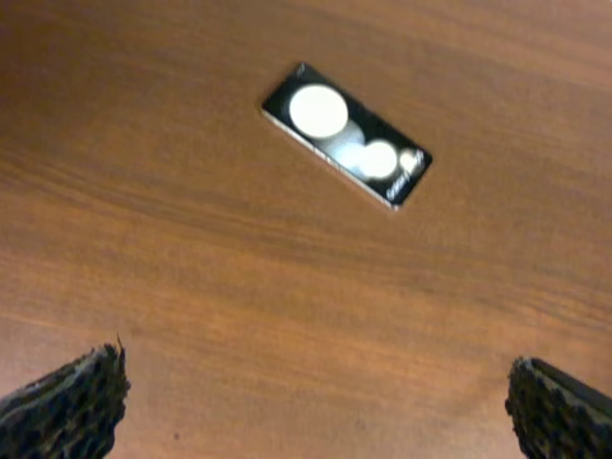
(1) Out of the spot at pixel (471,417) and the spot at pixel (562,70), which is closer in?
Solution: the spot at pixel (471,417)
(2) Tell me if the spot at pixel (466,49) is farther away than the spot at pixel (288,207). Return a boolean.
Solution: true
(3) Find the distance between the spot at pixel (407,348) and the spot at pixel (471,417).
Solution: 3.0 inches
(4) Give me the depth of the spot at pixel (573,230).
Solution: 15.7 inches
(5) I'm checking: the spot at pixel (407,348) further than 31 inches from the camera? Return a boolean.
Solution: false
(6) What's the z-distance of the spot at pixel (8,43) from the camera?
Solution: 15.7 inches
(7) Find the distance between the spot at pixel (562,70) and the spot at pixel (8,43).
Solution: 22.6 inches
